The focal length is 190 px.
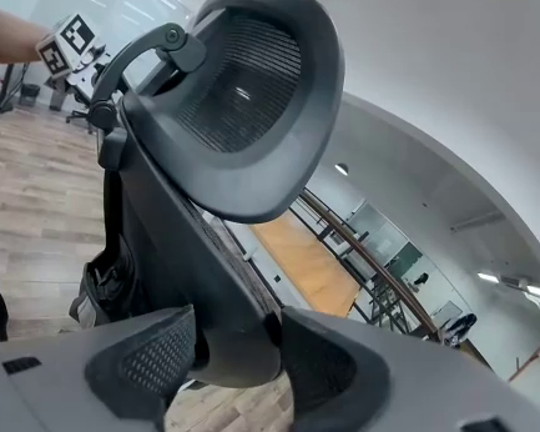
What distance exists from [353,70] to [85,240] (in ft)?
10.05

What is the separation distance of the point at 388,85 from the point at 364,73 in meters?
0.33

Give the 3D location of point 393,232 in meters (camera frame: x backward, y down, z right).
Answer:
(-6.931, 0.659, 4.872)

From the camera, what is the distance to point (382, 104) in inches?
64.72

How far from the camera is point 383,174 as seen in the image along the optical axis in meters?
5.32

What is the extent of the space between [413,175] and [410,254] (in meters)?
3.90

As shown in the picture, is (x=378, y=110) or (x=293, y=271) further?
(x=378, y=110)

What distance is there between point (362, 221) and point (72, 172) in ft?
27.55

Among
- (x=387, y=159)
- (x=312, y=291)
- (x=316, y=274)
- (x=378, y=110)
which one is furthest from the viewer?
(x=387, y=159)

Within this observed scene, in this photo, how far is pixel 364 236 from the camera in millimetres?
6943

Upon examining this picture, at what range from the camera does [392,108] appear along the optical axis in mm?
1592

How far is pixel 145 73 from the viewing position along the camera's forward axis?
2177 mm

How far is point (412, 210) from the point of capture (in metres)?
5.27

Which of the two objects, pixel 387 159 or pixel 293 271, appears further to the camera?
pixel 387 159

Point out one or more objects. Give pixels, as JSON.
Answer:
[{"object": "headrest", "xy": [246, 79]}]

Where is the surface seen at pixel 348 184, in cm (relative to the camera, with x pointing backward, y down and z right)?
(-723.8, -122.9, 310.0)

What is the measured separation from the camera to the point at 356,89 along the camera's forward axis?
5.894ft

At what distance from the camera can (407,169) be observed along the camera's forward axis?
4383mm
